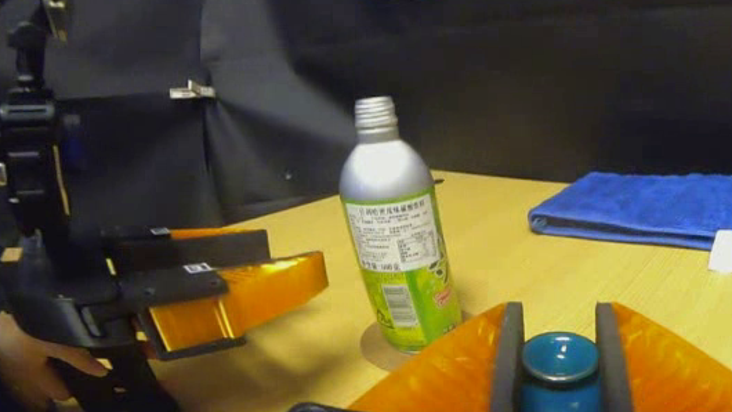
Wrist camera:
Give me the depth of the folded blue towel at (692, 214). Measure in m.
0.391 m
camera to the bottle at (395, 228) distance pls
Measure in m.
0.279 m
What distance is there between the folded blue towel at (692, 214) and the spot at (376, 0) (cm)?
66.6 cm
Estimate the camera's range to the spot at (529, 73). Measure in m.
0.582 m
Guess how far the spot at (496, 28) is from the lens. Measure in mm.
581 mm
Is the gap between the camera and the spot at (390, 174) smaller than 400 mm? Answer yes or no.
yes
